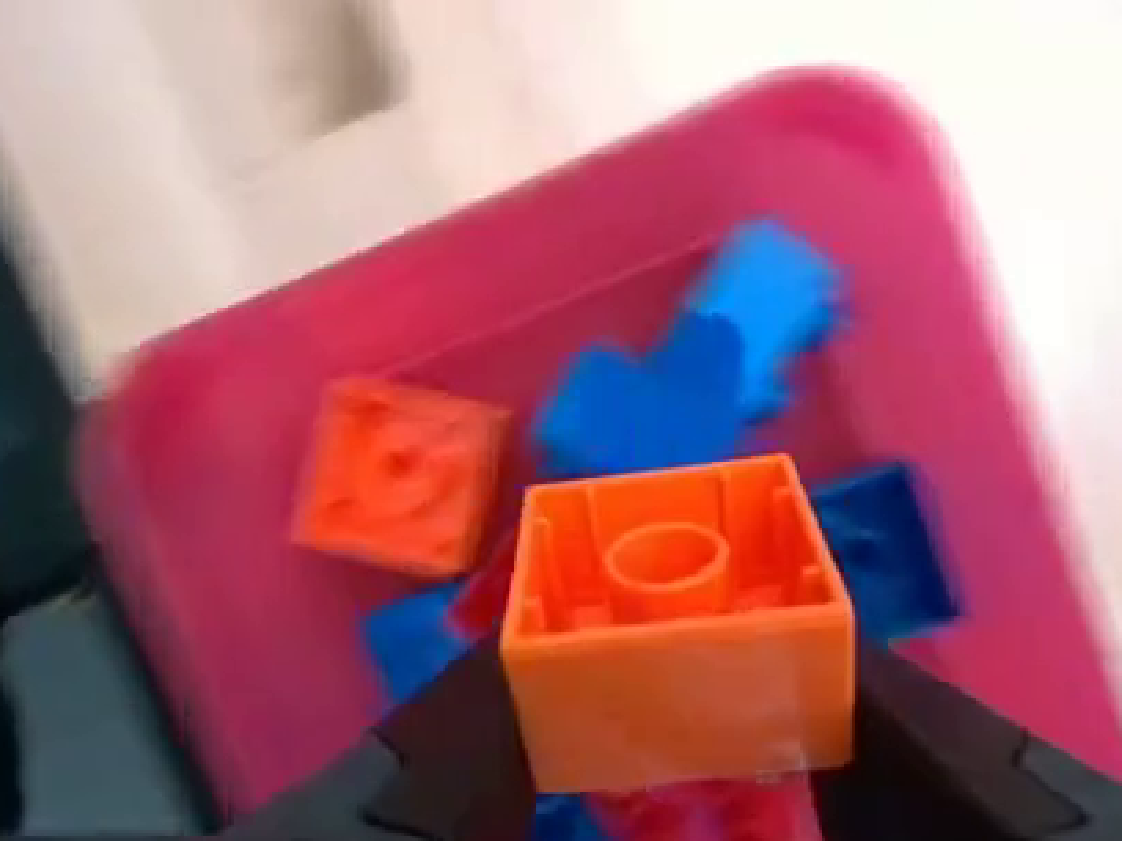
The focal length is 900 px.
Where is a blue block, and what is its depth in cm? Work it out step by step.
Position in the image: (870, 509)
Opposite edges: (858, 477), (915, 632)
Apparent size = sqrt((915 - 858)^2 + (632 - 477)^2) = 165 px
True size ≈ 3.0 cm
Distance from the camera = focal length * true size / apparent size = 900 * 3.0 / 165 = 16.4 cm
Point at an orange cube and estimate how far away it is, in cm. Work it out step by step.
Position in the image: (705, 677)
Opposite edges: (501, 647), (850, 604)
Apparent size = sqrt((850 - 501)^2 + (647 - 604)^2) = 352 px
True size ≈ 3.1 cm
Distance from the camera = focal length * true size / apparent size = 900 * 3.1 / 352 = 7.9 cm
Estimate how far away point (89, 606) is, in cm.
20.0
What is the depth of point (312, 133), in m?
0.185
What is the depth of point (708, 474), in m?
0.100
